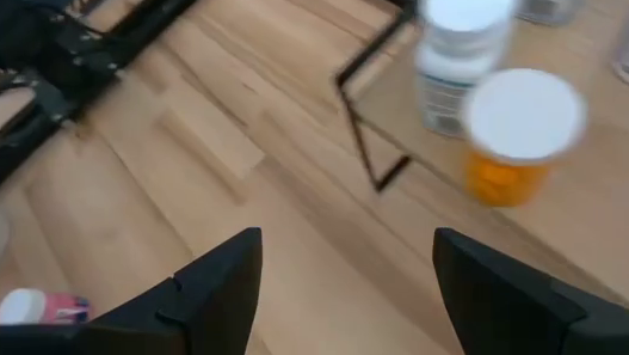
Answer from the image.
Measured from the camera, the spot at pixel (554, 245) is 20 cm away.
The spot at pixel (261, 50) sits 53 cm from the camera.
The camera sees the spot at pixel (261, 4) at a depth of 57 cm.
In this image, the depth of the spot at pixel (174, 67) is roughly 56 cm.
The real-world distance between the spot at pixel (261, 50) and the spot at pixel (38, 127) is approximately 35 cm.
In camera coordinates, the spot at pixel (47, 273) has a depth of 48 cm.
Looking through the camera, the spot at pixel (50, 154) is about 56 cm away.
